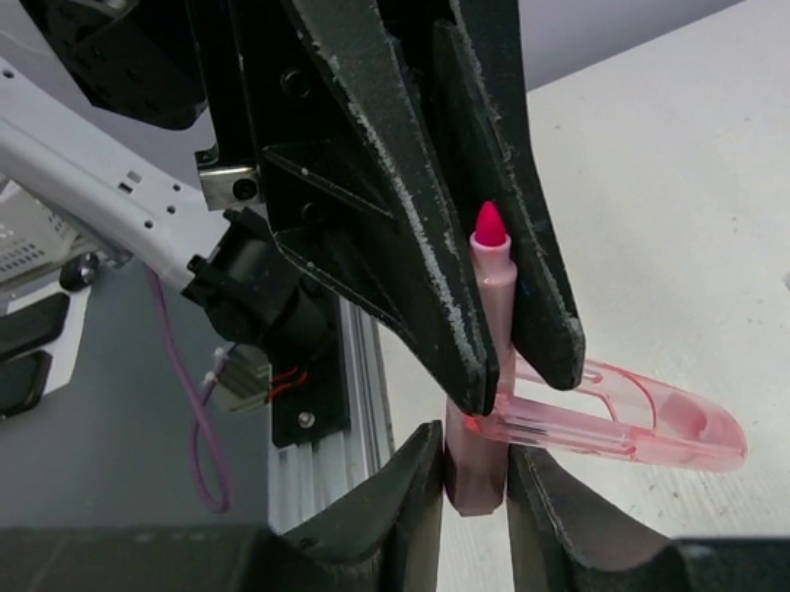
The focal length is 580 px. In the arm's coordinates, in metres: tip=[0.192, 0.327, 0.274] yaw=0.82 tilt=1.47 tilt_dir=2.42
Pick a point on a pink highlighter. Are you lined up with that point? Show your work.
Pink highlighter: at (496, 315)
Where the gripper would land if lowered vertically: (472, 407)
Offset right in the picture ≈ 0.020 m
Offset up in the picture ≈ -0.008 m, after correcting for the viewing angle (in raw pixels, the point is above the landing spot)
Picture right, in the arm's axes = (cos(yaw), sin(yaw)) = (cos(0.82), sin(0.82)) = (0.682, 0.731)
Picture up, in the arm's axes = (-sin(yaw), cos(yaw)) = (-0.731, 0.682)
Move = offset right × picture right + offset up × picture up = 0.020 × (0.682, 0.731) + (-0.008) × (-0.731, 0.682) = (0.019, 0.009) m
Goal = tip + move = (0.192, 0.327) + (0.019, 0.009) = (0.211, 0.336) m
Distance to move = √(0.019² + 0.009²) = 0.021 m
Lined up (within 0.02 m)? 0.021 ≥ 0.02, so no
